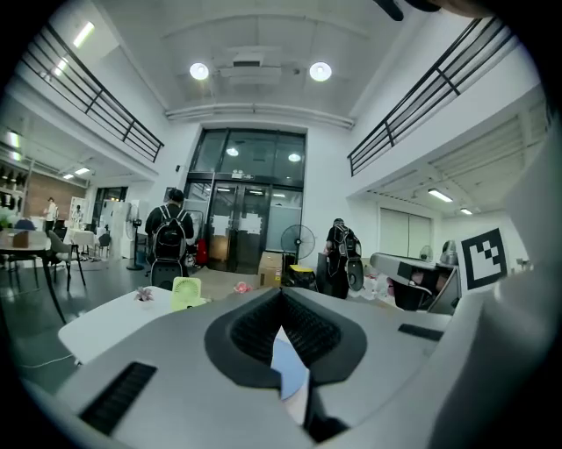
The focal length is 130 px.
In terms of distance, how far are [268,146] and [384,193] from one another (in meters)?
4.130

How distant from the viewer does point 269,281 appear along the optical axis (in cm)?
276.2

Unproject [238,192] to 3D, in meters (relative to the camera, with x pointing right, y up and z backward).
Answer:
(-1.241, 0.887, -3.837)

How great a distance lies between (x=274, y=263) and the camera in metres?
3.059

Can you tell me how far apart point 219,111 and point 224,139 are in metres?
1.007

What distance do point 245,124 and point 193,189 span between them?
2.820 m

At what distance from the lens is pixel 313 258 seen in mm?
3518

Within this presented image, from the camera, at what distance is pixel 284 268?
359.3 cm

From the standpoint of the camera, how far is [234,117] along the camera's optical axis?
3769mm

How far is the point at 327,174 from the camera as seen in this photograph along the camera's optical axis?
3.782 m

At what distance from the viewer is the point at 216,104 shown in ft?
10.710

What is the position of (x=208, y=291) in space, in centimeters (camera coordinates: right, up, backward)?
(-139.8, -136.6, -226.2)

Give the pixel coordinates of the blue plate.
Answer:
(287, 369)

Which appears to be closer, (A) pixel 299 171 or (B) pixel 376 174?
(B) pixel 376 174

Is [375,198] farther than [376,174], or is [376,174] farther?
[375,198]

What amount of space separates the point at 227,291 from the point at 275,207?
8.318ft

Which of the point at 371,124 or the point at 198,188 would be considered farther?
the point at 198,188

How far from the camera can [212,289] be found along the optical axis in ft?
7.774
